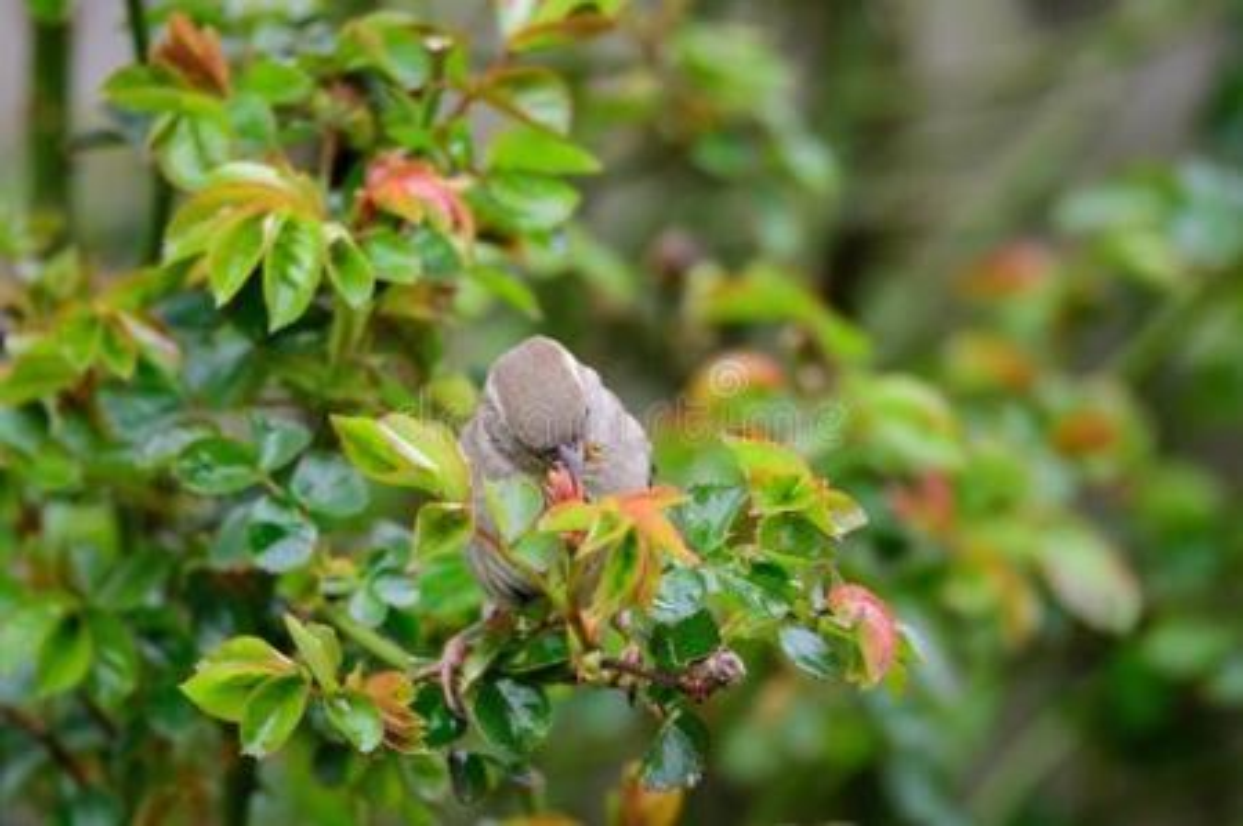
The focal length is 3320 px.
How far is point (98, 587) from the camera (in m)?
1.05
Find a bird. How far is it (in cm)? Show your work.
Location: (545, 446)
Opposite edges: (490, 598), (578, 363)
Size in pixels = √((578 − 490)² + (598 − 363)²) = 251 px
Physical size ≈ 7.0 cm
Distance = focal length × physical size ÷ size in pixels = 3320 × 7.0 ÷ 251 = 92.6 cm
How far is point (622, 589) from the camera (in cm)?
85.8
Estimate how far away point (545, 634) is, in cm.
91.8
